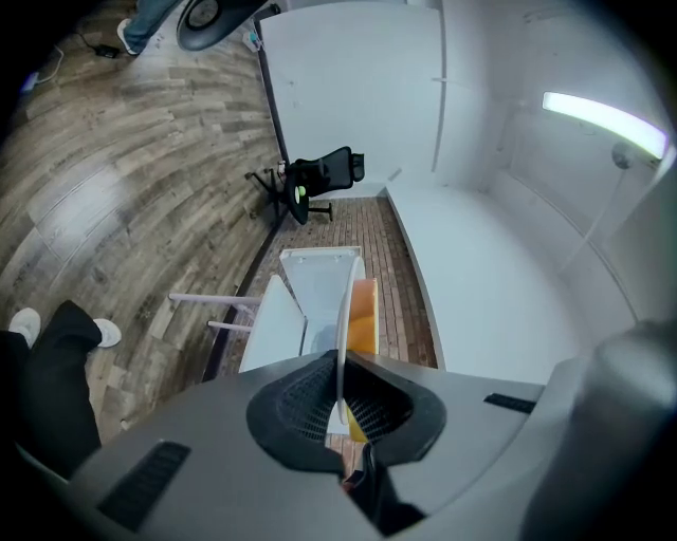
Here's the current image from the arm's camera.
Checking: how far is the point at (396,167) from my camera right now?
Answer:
77.2 inches
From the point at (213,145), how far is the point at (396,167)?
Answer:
85.1 inches
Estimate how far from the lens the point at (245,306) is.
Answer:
24.5 inches
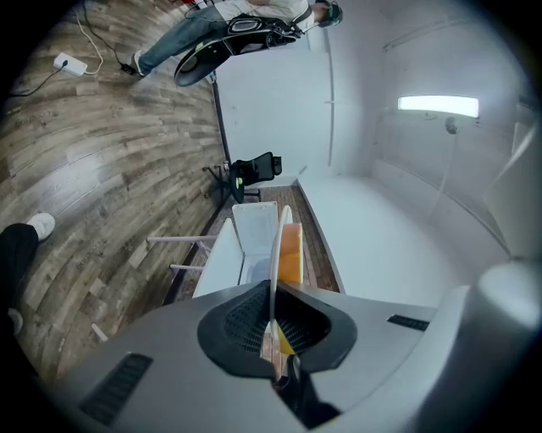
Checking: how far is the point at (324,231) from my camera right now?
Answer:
47.3 inches
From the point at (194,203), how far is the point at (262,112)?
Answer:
79.1 inches
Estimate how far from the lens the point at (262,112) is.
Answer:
77.4 inches
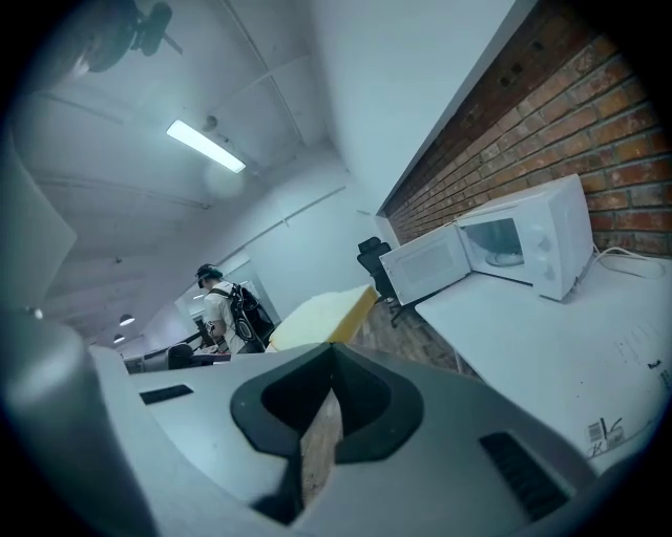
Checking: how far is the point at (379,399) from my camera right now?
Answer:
2.4 inches
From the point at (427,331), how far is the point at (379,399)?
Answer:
68.5 inches
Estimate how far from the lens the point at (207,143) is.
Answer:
47.2 inches
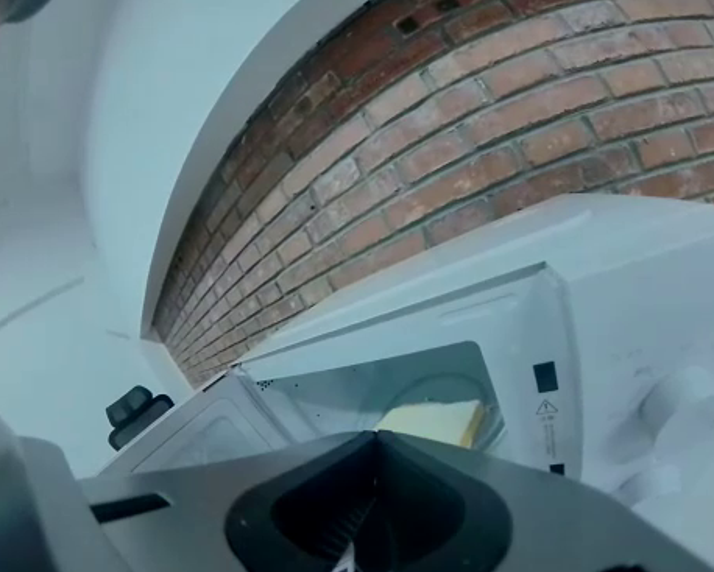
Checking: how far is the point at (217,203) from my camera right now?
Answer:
26.2 inches
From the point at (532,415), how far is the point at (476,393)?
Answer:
8.2 inches
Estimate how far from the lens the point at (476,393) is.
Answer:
11.6 inches
